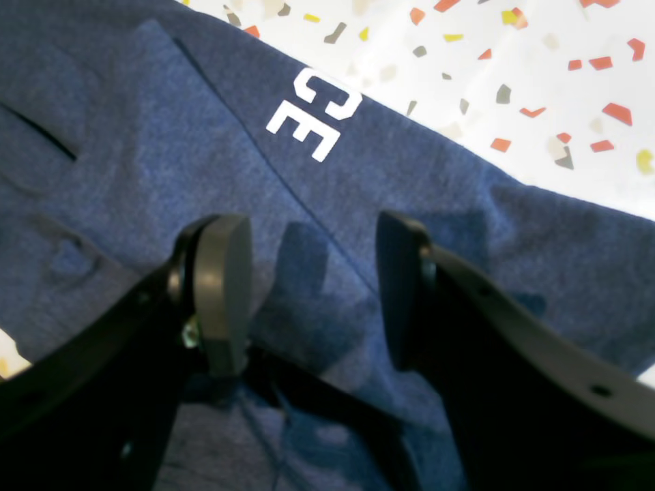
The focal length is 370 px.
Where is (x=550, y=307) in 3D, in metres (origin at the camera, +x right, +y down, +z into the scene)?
(0.086, 0.024, 0.149)

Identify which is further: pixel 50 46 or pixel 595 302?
pixel 50 46

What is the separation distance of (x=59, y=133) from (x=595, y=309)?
0.814 feet

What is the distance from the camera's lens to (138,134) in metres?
0.17

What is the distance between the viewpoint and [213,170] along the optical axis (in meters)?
0.17

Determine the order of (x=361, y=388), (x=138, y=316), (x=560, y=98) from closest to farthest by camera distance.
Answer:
(x=138, y=316)
(x=361, y=388)
(x=560, y=98)

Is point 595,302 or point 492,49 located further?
point 492,49

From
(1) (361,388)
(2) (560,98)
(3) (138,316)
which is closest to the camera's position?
(3) (138,316)

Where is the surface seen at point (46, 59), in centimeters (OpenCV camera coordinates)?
(-15.8, -10.4, 20.1)

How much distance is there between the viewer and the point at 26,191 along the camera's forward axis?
17.7 cm

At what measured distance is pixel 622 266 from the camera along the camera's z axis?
0.476 ft

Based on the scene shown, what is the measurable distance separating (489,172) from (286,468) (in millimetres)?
146

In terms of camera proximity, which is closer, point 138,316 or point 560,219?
point 138,316

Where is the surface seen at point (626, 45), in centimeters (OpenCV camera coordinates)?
(15.2, -10.2, 19.6)

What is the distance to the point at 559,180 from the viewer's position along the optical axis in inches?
7.43

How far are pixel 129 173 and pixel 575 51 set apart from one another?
229mm

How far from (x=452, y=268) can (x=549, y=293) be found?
87 millimetres

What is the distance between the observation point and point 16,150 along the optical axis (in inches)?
7.15

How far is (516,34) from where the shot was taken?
20.0cm

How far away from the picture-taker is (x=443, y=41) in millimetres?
202

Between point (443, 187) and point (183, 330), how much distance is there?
118 millimetres

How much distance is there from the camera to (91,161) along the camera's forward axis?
172mm
